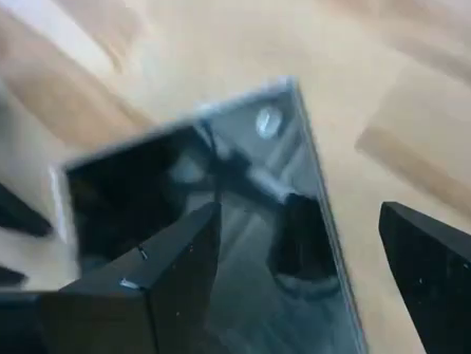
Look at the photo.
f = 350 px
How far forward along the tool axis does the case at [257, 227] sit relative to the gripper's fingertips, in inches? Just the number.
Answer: 1.9
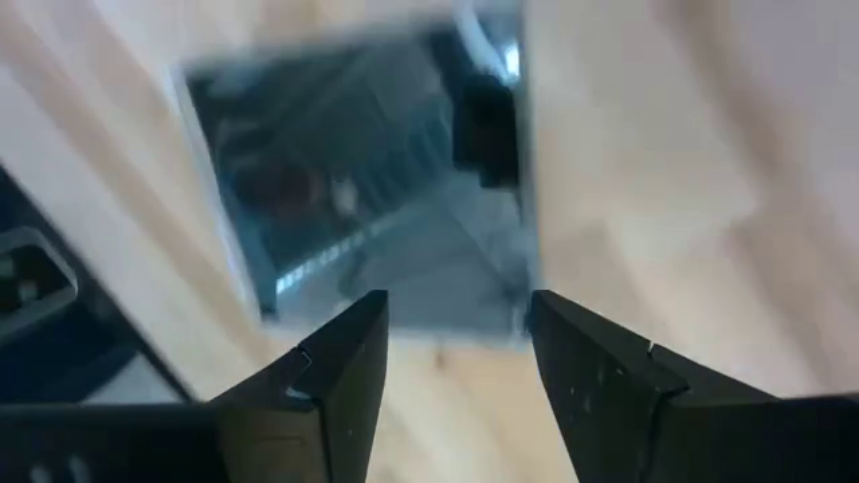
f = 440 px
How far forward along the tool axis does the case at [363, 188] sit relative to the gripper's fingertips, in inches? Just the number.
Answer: 3.4
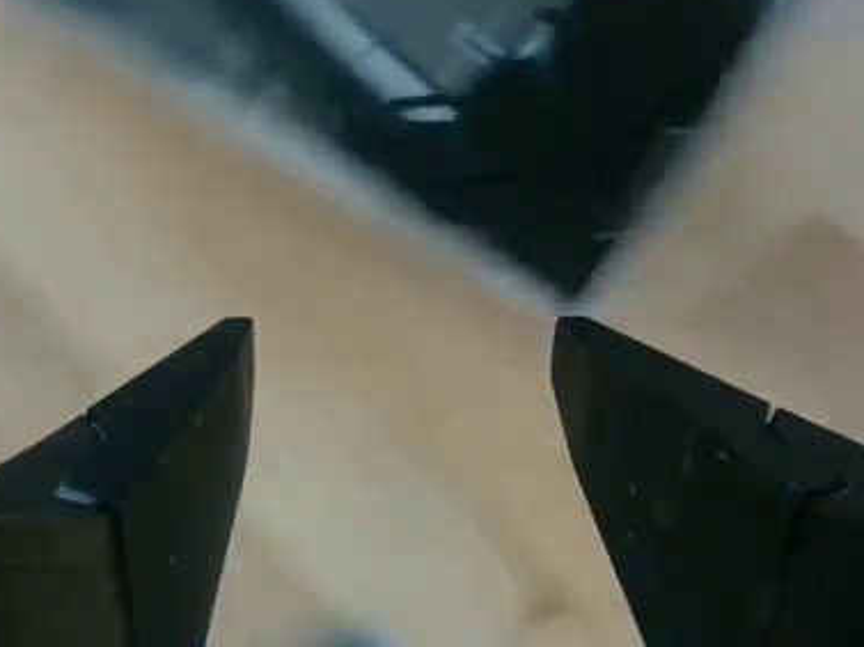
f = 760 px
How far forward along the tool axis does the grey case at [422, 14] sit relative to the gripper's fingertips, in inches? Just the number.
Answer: 2.0
